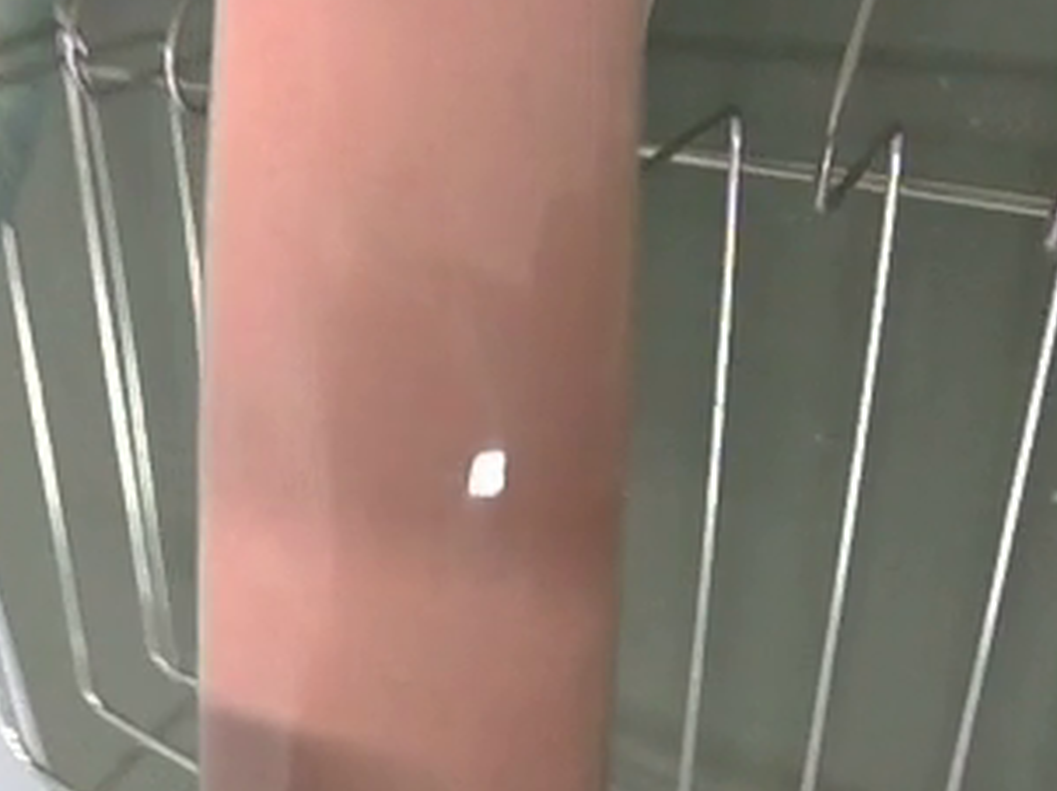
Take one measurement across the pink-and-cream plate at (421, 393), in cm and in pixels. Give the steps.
Physical size ~ 1.9 cm
Edges: (205, 520), (621, 535)
Apparent size = sqrt((621 - 205)**2 + (535 - 520)**2) = 416 px
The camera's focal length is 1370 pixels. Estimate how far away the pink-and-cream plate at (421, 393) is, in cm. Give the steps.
Depth = focal length * physical size / apparent size = 1370 * 1.9 / 416 = 6.3 cm
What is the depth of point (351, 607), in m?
0.060
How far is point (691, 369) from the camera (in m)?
0.308
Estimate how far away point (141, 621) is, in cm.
49.2
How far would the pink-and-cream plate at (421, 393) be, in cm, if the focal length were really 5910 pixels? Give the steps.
Depth = focal length * physical size / apparent size = 5910 * 1.9 / 416 = 27.0 cm
